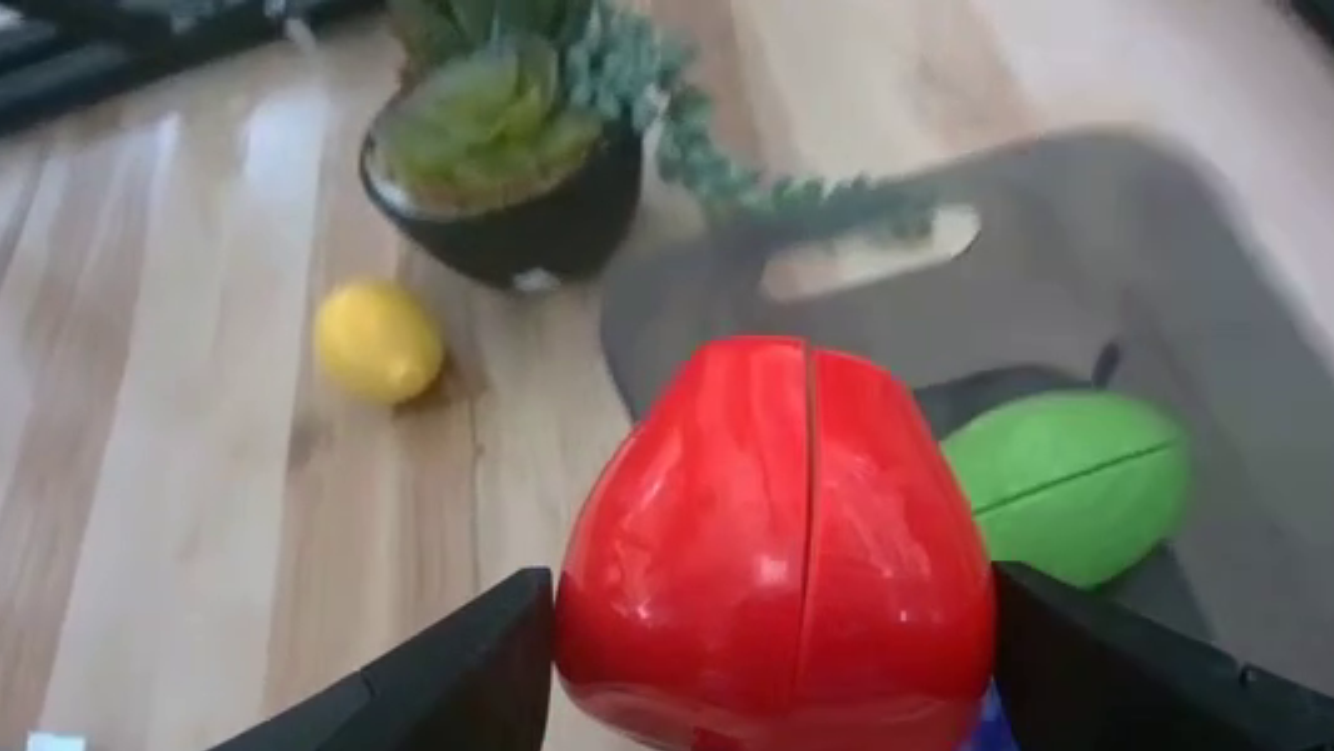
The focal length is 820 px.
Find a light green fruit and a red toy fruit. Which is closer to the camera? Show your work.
Light green fruit: pixel (1072, 466), depth ~ 18.2 cm
Red toy fruit: pixel (777, 609), depth ~ 8.6 cm
Comparison: 8.6 < 18.2
Closer: red toy fruit
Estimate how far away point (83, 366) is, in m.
0.361
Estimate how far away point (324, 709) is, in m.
0.067
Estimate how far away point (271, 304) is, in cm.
35.2
